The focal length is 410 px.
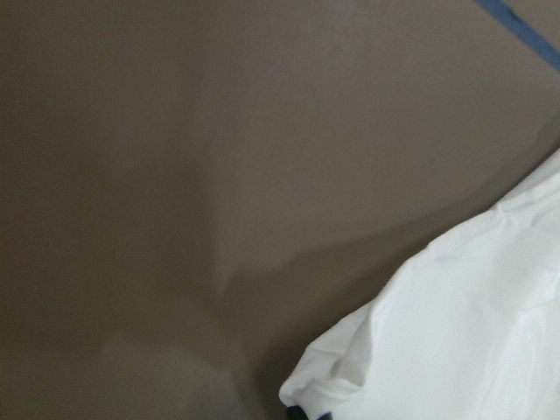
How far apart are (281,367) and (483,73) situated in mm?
195

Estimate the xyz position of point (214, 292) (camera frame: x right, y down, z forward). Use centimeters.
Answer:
(-2.8, 3.5, 17.6)

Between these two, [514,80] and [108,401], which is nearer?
[108,401]

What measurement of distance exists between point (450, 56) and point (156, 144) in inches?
6.47

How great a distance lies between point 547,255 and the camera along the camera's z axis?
25.6 centimetres

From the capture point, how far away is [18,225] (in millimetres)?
144

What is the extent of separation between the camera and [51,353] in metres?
0.15

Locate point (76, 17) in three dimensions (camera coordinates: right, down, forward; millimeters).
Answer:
(-74, -70, 146)

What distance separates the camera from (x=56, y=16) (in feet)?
0.47

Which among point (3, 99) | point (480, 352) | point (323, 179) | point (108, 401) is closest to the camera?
point (3, 99)

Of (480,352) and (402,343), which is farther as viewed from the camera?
(480,352)

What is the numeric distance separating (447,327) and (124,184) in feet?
0.60

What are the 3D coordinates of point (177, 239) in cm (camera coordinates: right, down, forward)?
(-4.3, 1.1, 16.8)

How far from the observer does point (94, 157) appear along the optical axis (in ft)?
0.50

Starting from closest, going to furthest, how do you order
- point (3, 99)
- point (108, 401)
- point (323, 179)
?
point (3, 99) → point (108, 401) → point (323, 179)

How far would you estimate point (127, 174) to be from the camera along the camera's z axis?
0.518 ft

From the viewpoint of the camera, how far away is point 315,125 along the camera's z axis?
7.51 inches

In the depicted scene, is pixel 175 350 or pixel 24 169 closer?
pixel 24 169

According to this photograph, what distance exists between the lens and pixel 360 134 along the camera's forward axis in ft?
0.66

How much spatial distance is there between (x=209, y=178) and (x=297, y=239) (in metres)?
0.05

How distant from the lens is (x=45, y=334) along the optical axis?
0.15 meters

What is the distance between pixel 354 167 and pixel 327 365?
3.68 inches

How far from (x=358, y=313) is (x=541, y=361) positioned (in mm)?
155
